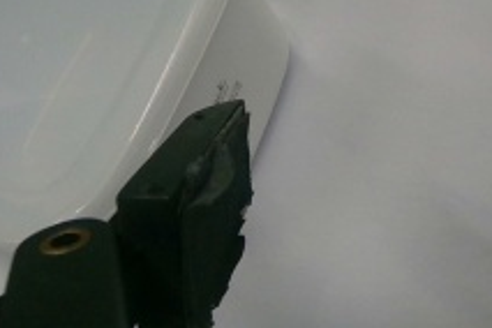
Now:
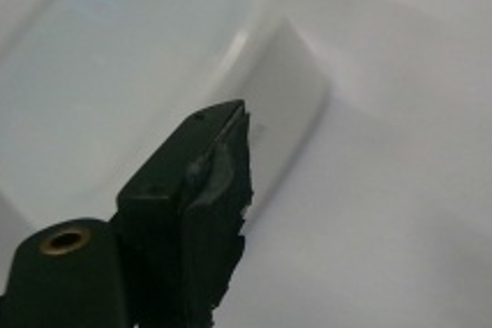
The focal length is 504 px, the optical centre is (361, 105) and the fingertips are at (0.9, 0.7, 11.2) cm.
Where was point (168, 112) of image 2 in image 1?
[124, 88]
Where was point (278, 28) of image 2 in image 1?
out of view
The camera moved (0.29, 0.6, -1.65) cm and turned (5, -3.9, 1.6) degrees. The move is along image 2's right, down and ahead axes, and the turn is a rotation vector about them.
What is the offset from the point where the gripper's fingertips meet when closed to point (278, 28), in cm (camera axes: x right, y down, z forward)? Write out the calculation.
Match in image 1: out of view, so can't triangulate
Depth: about 17.5 cm
Right of the camera = (x - centre x) * depth / focal length = (278 - 361) * 17.5 / 504 = -2.9 cm
Down from the camera = (y - centre y) * depth / focal length = (28 - 105) * 17.5 / 504 = -2.7 cm
Offset = (right, down, depth) - fingertips = (-2.9, -2.7, 17.5) - (0.9, 0.7, 11.2) = (-3.8, -3.4, 6.3) cm
Is that point where the fingertips would close? no
